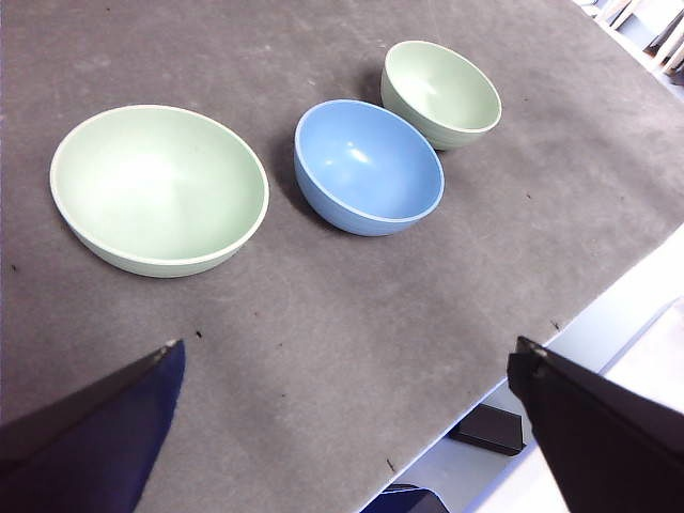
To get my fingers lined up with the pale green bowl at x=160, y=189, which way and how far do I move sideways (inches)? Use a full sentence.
For the fingers to line up with the pale green bowl at x=160, y=189, the hand should shift 5.9 inches to the left.
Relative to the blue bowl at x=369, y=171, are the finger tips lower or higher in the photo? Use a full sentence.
In the photo, the finger tips appear lower than the blue bowl at x=369, y=171.
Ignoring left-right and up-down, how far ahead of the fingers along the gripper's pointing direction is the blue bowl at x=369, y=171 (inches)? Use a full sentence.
Along the gripper's pointing direction, the blue bowl at x=369, y=171 lies ahead of the fingertips by 14.2 inches.
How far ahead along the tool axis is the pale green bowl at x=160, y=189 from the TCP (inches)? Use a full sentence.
The approach depth from the fingertips to the pale green bowl at x=160, y=189 is about 10.4 inches.
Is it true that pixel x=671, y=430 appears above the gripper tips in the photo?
No.
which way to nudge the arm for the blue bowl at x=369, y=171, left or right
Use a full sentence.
To reach the blue bowl at x=369, y=171, the hand has to go right.
